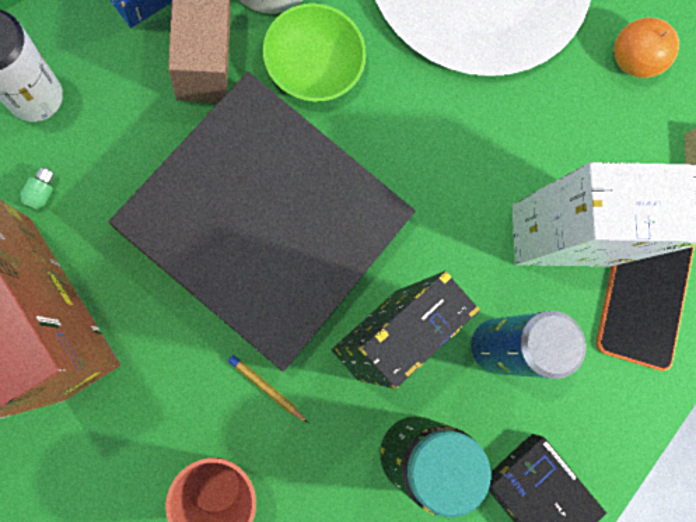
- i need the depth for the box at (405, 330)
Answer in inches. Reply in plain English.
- I'd estimate 20.5 inches.
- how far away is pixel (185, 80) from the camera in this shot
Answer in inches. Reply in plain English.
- It's roughly 25.1 inches from the lens.
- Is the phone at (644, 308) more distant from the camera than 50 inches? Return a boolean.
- False
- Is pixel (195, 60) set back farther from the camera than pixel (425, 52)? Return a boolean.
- False
